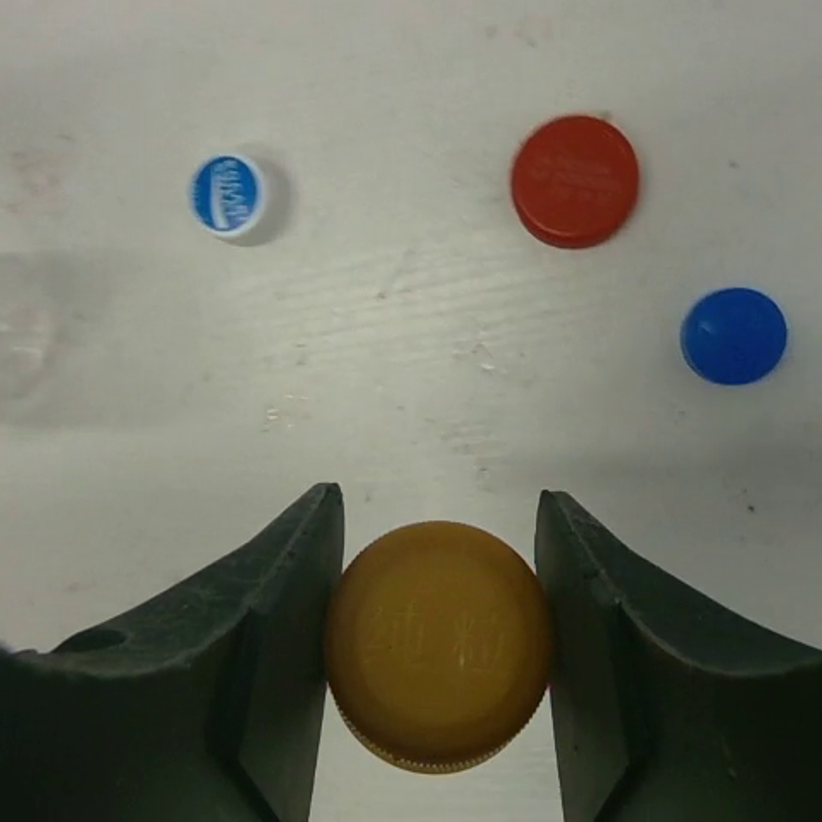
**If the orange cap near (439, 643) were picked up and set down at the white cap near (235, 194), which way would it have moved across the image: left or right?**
left

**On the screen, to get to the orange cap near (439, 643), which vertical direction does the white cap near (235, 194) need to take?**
down

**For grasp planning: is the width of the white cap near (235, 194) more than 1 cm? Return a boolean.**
true

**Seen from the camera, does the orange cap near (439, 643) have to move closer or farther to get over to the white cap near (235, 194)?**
farther

